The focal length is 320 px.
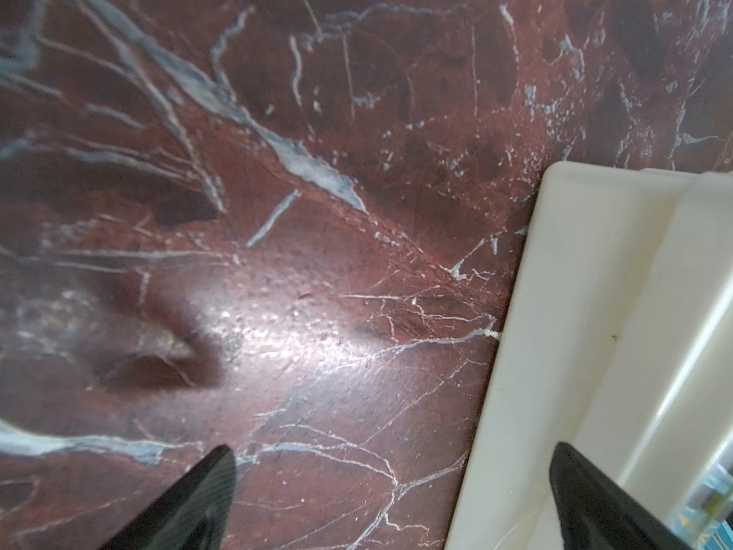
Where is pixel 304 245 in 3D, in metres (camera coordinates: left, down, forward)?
(0.020, -0.009, 0.107)

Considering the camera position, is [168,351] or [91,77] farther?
[168,351]

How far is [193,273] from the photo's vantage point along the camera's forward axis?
9.7cm

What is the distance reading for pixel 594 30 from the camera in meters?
0.120

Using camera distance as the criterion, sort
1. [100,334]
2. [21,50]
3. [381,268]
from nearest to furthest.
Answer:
[21,50]
[100,334]
[381,268]

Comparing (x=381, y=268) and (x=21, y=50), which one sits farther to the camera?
(x=381, y=268)

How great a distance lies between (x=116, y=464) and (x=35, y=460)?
0.019 meters

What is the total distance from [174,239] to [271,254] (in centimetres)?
2.6

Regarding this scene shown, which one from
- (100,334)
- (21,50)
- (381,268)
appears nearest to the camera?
(21,50)

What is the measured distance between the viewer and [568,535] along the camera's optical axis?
0.082 metres

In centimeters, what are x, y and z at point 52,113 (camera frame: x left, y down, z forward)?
(6.6, -3.2, 7.4)

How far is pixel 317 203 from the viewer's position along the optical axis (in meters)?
0.103

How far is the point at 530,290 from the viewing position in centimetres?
14.7

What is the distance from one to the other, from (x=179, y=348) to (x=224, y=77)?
0.074 meters

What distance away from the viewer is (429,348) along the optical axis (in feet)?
0.497

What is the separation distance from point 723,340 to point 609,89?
0.107 meters

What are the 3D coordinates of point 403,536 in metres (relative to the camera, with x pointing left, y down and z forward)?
(-0.026, 0.165, 0.213)

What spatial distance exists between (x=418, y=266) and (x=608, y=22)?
0.391 ft

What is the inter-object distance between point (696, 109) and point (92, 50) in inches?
10.57

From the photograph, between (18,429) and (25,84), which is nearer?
(25,84)

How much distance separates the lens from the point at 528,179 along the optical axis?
0.136m

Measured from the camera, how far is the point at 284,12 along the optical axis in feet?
0.268

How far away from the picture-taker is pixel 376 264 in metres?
0.121
